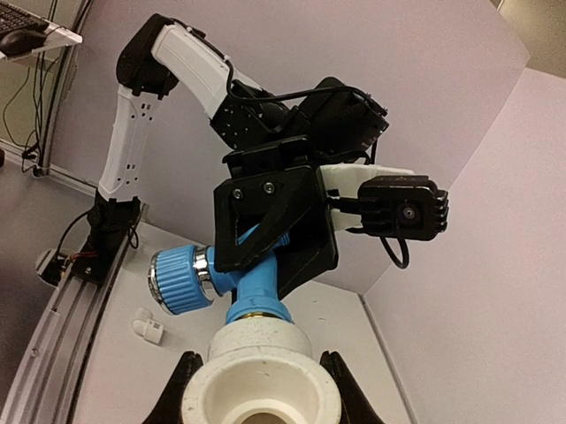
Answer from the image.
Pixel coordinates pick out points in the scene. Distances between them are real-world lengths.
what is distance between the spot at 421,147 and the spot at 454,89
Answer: 18.7 centimeters.
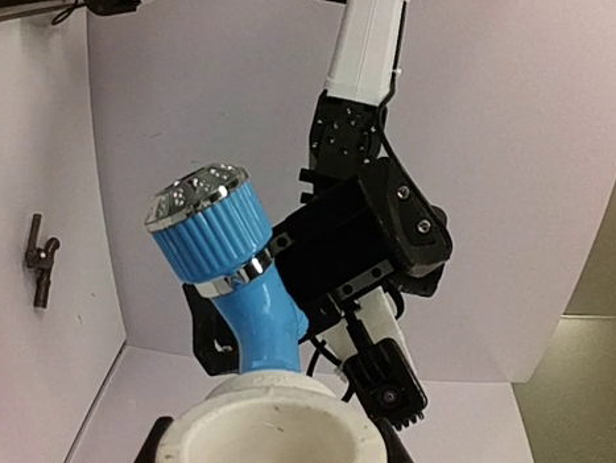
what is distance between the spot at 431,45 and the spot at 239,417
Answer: 68.5 centimeters.
